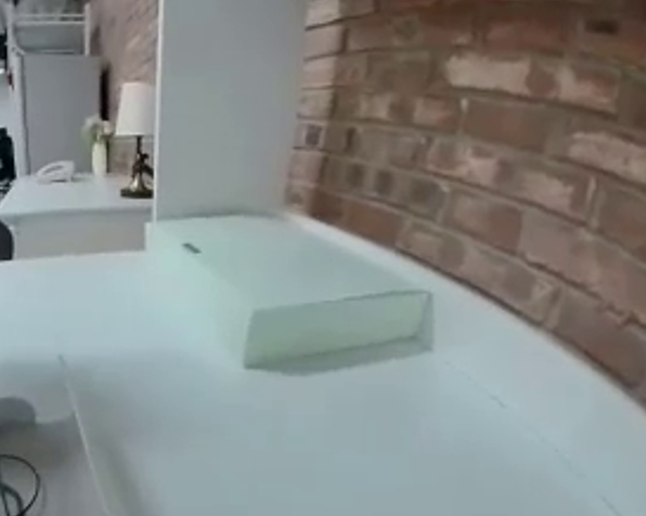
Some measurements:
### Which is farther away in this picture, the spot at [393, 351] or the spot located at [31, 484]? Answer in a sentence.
The spot at [393, 351] is the more distant one.

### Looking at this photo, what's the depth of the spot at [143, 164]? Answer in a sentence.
It's about 114.8 centimeters away.

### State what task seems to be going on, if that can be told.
No clear task is visible

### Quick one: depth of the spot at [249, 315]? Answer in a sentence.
Its depth is about 28.9 centimeters.

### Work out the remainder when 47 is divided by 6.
5

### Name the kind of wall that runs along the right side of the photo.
A brick wall

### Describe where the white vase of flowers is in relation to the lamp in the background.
The vase of flowers is next to the lamp, on its left.

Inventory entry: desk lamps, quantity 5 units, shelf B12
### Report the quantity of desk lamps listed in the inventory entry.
5 units

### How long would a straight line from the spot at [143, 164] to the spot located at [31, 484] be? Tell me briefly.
Best guess: 120.7 centimeters.

